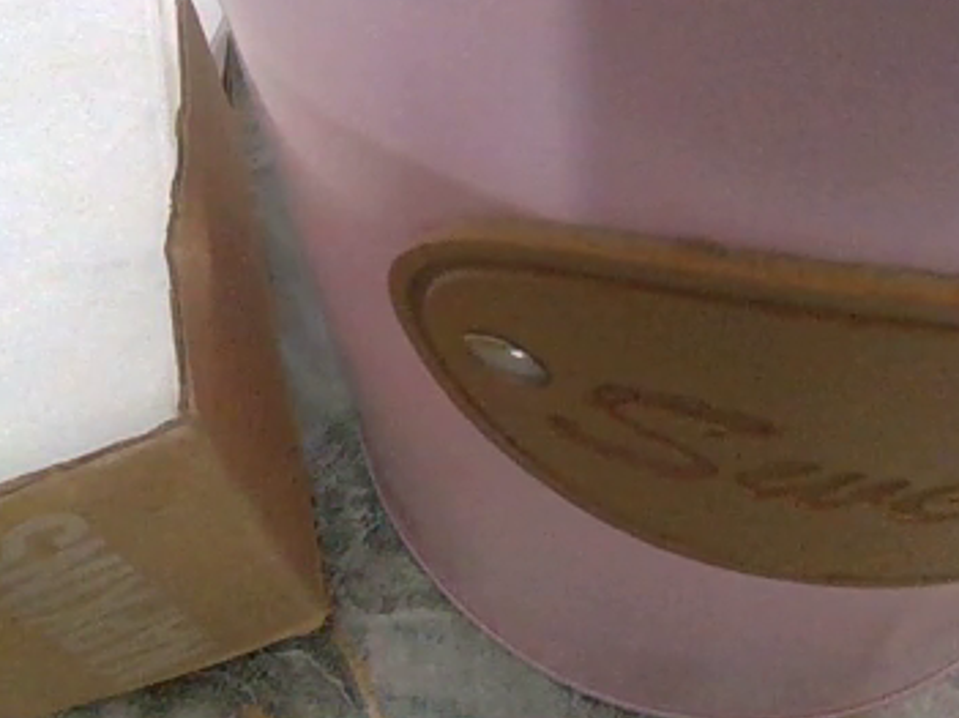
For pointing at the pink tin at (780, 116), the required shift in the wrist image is up.
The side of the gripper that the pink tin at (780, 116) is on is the right.
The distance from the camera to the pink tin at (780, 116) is 5.0 cm.
